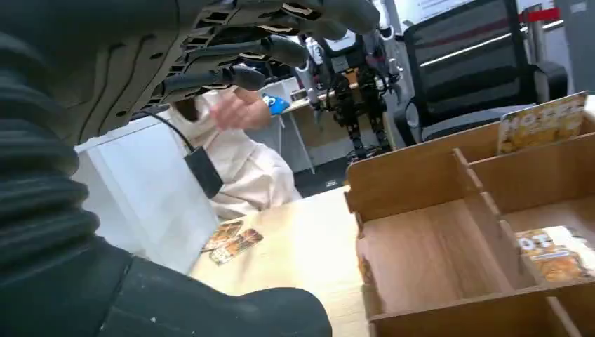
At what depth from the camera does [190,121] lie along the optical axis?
76.2cm

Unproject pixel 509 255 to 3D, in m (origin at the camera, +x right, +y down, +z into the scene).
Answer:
(0.132, 0.053, 0.194)

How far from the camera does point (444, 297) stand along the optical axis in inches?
8.46

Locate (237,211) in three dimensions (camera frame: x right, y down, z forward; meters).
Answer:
(-0.162, 0.091, 0.727)

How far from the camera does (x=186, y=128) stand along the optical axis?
2.523ft

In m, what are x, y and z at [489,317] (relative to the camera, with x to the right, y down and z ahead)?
(0.104, 0.081, 0.168)

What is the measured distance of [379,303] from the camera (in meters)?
0.224

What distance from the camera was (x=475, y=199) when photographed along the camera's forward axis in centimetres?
23.4

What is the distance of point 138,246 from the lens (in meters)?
0.405

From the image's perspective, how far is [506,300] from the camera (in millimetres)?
164

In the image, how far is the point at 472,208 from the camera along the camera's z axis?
25.0cm

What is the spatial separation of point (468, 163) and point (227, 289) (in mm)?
324

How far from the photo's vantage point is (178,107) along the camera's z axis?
75.5 centimetres
